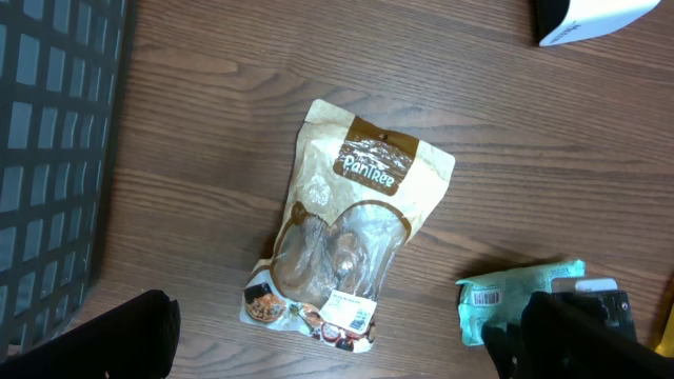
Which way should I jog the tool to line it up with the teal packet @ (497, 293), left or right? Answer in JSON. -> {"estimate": "right"}
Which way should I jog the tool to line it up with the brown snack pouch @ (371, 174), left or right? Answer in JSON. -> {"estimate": "right"}
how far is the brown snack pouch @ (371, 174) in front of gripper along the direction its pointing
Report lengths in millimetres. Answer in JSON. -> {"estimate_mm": 235}
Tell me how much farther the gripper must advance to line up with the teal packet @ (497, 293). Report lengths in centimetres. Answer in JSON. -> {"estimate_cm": 19.8}
